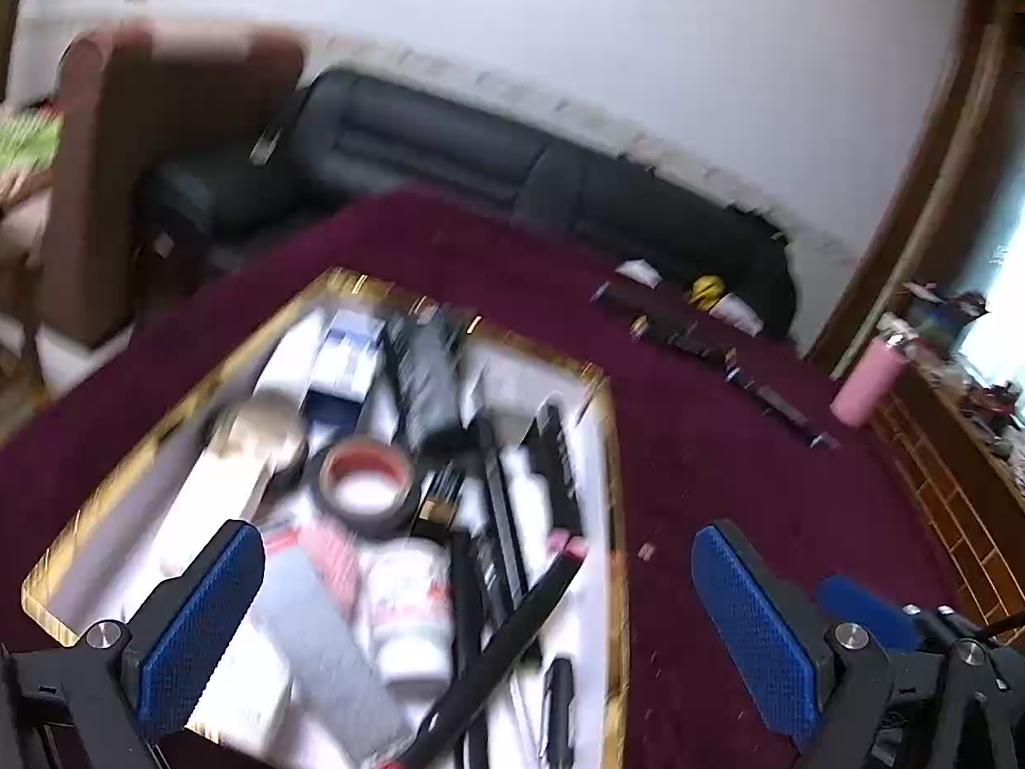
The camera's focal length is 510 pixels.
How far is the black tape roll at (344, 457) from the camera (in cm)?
25.3
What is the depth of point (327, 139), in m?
1.451
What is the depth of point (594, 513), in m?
0.287
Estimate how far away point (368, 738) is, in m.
0.134
